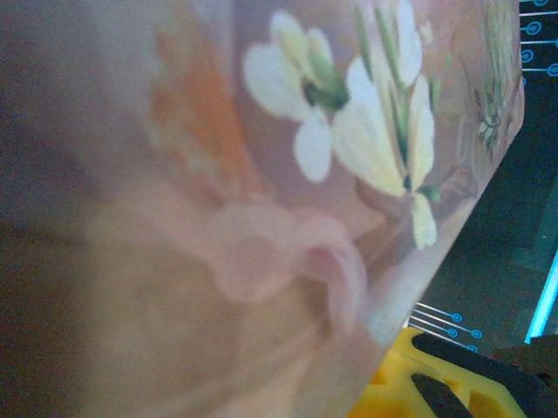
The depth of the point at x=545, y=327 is 56.2 centimeters.
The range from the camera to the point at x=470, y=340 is 64.3 centimeters.
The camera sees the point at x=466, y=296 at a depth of 62.8 centimeters.
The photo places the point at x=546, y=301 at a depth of 55.2 centimeters.
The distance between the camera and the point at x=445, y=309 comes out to 65.7 centimeters.
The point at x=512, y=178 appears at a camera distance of 54.3 centimeters.
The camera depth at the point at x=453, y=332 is 65.7 centimeters.
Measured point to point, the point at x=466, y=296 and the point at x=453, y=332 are 8.3 centimeters apart.
